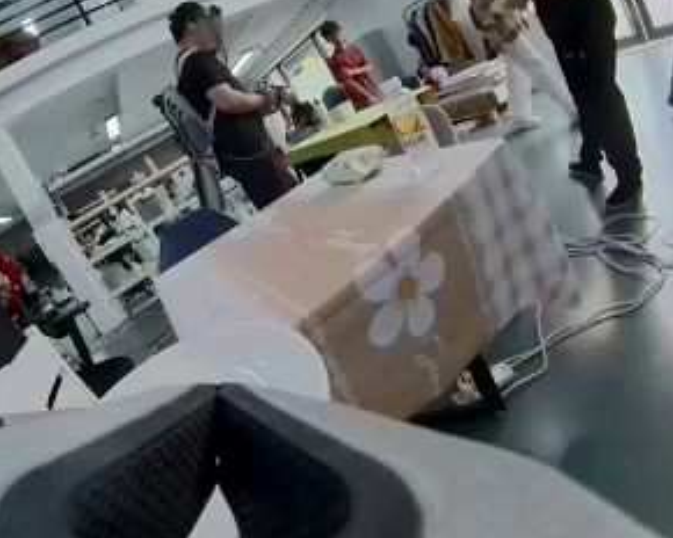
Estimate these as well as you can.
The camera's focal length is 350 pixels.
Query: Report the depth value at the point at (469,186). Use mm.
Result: 606 millimetres
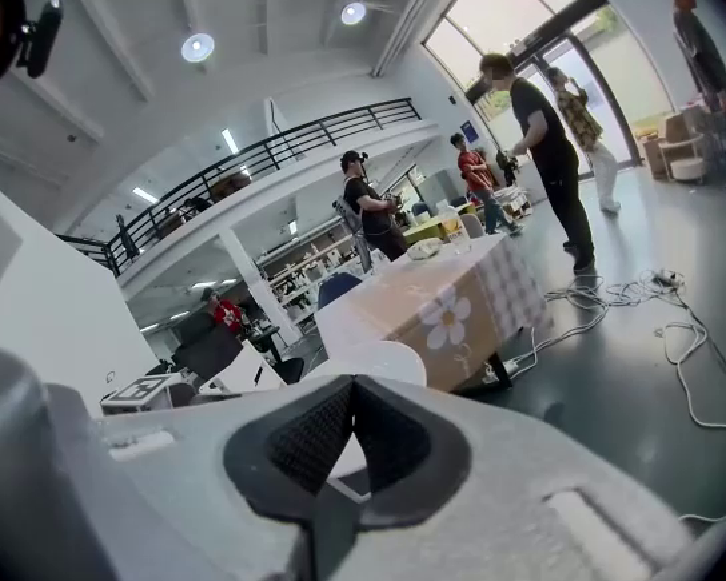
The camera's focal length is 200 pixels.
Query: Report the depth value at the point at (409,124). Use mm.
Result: 3678 millimetres
